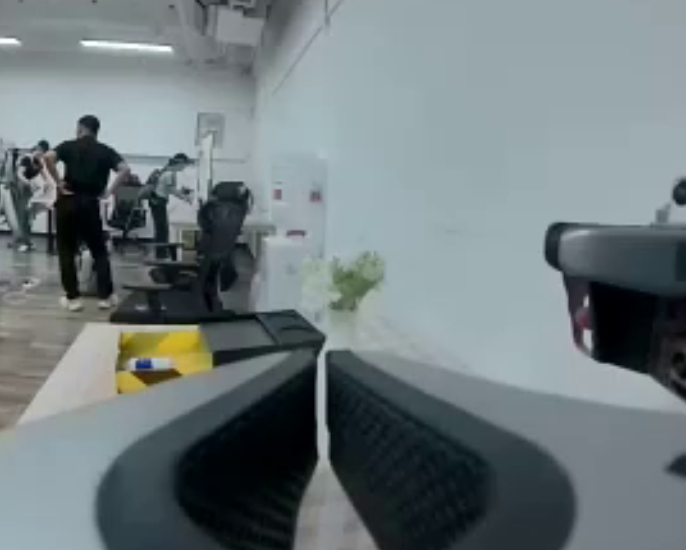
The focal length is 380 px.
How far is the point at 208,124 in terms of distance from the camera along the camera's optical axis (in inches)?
200.24

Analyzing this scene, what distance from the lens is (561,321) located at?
711mm

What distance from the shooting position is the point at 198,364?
0.856 m

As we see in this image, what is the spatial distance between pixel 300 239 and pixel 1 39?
5.202 m

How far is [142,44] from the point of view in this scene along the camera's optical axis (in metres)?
3.980

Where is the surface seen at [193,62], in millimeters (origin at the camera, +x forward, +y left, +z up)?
(4669, 2147, 2962)

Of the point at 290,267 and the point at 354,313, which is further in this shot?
the point at 290,267

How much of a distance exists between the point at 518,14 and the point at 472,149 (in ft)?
1.129

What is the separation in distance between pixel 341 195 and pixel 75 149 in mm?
2395

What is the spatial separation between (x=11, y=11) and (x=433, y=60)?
612.8 centimetres

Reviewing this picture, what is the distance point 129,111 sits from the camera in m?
4.773

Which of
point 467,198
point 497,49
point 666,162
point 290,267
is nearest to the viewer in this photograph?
point 666,162

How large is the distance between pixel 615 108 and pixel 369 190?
106.2 cm

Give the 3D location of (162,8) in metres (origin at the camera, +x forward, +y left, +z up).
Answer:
(3.907, 2.377, 3.392)

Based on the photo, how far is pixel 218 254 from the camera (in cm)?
216.0

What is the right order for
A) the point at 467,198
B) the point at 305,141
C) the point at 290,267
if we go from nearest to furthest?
1. the point at 467,198
2. the point at 290,267
3. the point at 305,141

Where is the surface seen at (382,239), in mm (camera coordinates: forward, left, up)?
(1451, -149, 130)

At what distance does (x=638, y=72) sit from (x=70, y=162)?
3.493 meters

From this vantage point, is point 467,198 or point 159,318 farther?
point 159,318

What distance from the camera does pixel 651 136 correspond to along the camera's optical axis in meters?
0.491

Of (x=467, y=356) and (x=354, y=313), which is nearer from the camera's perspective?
(x=354, y=313)

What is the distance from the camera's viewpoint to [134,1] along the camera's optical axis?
12.042ft

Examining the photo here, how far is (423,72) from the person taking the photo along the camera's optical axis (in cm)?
108.2
